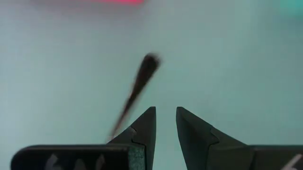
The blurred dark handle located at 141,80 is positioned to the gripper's left.
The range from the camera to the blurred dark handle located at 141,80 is 16 cm.
